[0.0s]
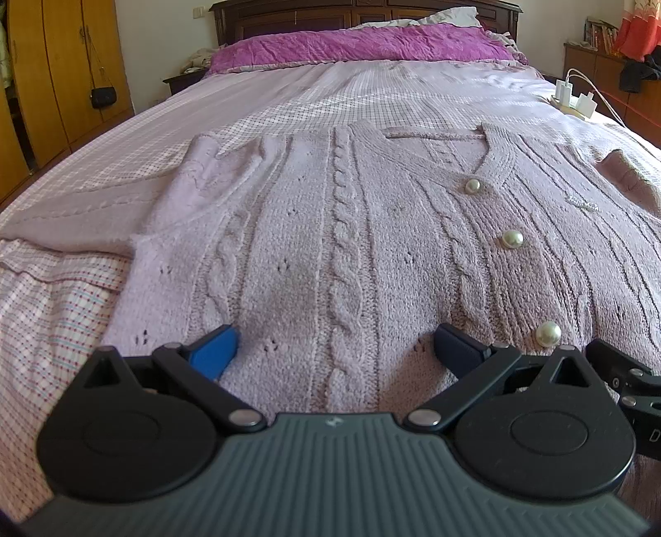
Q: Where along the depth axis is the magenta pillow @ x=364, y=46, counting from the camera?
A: roughly 122.5 cm
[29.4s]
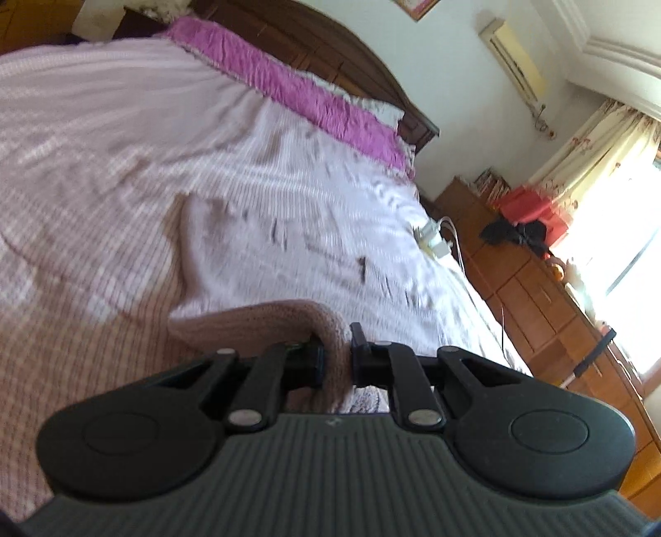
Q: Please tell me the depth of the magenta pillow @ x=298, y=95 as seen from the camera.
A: roughly 143.2 cm
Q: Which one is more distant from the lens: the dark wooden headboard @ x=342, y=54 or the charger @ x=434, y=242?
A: the dark wooden headboard
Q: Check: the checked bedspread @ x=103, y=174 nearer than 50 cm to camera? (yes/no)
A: yes
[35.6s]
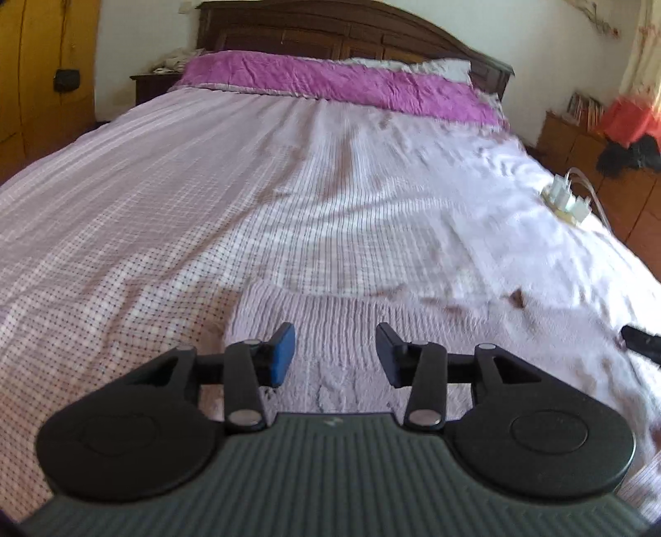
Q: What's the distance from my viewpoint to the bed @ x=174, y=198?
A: roughly 36.9 cm
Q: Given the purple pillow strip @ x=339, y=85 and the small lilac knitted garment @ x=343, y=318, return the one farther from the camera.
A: the purple pillow strip
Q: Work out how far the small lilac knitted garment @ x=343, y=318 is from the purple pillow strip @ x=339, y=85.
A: roughly 124.8 cm
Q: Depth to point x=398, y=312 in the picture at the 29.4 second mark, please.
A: roughly 50.2 cm
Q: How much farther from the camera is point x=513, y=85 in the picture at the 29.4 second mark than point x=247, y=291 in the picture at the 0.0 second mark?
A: 196.9 cm
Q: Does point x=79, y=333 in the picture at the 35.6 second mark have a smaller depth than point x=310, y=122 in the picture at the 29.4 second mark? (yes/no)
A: yes
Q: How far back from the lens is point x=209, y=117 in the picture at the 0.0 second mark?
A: roughly 52.8 cm
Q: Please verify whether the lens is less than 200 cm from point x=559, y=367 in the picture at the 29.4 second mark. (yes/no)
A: yes
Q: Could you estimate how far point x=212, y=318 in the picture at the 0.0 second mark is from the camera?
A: roughly 14.7 cm
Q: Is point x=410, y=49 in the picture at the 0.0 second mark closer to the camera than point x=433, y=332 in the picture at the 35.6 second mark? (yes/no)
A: no
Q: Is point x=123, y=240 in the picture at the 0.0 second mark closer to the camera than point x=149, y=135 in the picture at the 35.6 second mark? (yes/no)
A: yes
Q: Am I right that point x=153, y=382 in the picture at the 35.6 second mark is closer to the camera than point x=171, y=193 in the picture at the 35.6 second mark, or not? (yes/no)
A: yes
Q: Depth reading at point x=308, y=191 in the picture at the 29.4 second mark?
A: roughly 66.8 cm
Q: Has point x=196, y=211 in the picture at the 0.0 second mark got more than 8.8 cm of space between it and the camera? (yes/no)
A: yes
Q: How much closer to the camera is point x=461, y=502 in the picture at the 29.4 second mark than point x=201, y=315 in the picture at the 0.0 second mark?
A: 11.2 cm
